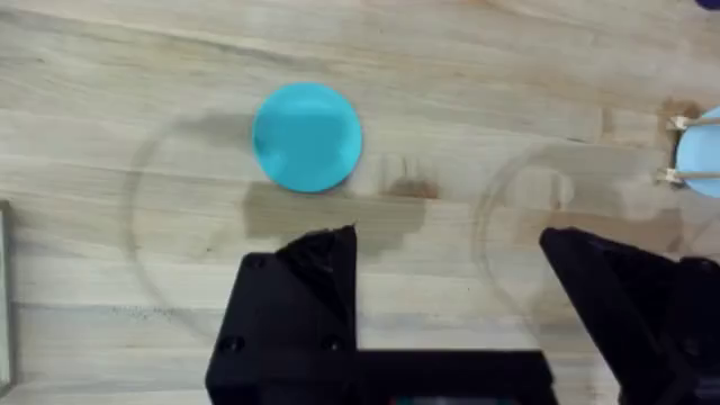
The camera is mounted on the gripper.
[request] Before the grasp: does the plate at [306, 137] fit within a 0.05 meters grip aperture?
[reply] no
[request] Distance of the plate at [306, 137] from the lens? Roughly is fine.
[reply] The camera is 44 centimeters from the plate at [306, 137].
